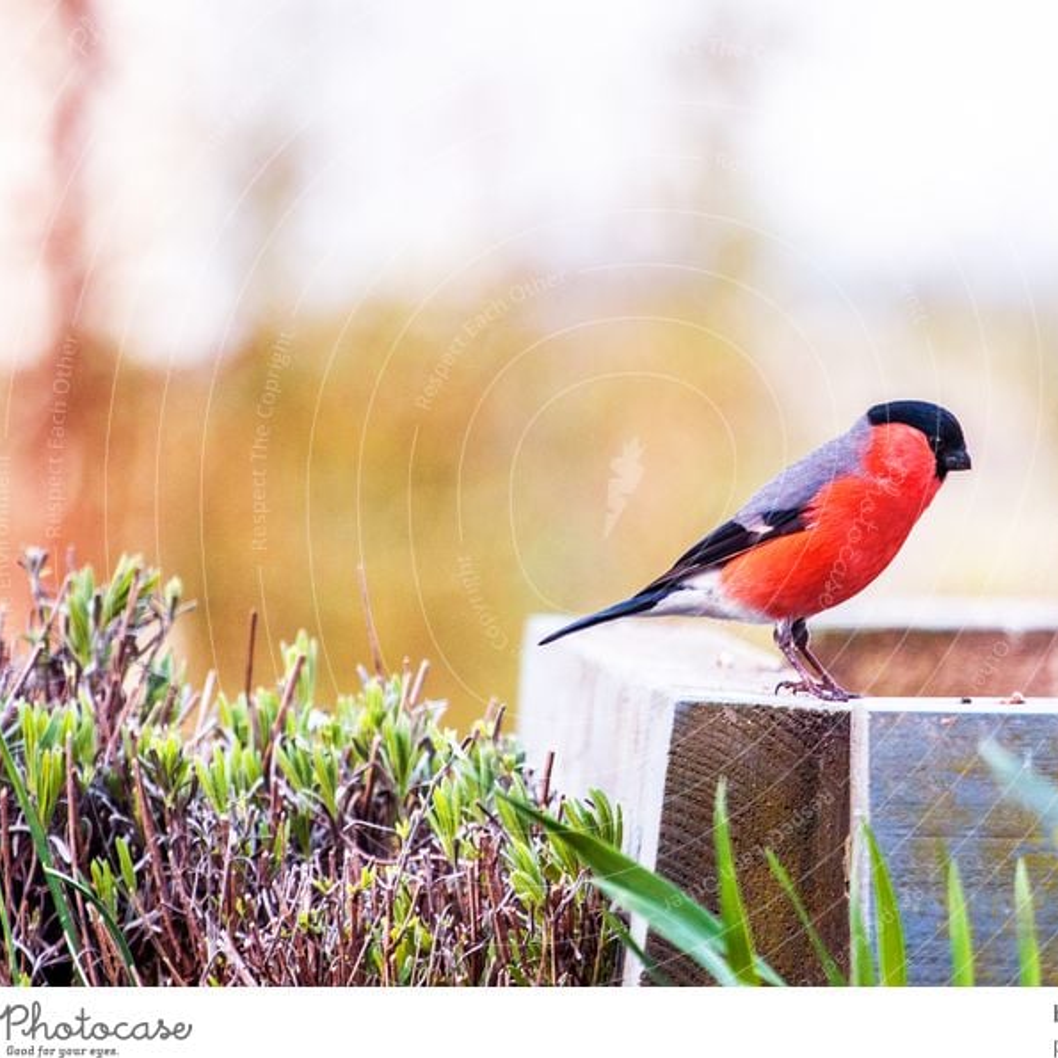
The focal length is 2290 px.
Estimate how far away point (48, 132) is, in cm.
74.5
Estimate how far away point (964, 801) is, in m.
0.66
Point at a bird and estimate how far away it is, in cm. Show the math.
Pixel: (809, 536)
Opposite edges: (539, 642), (959, 425)
Apparent size = √((959 − 539)² + (642 − 425)²) = 473 px
Actual size ≈ 14.5 cm
Depth = focal length × actual size ÷ apparent size = 2290 × 14.5 ÷ 473 = 70.2 cm
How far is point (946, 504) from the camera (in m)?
0.73
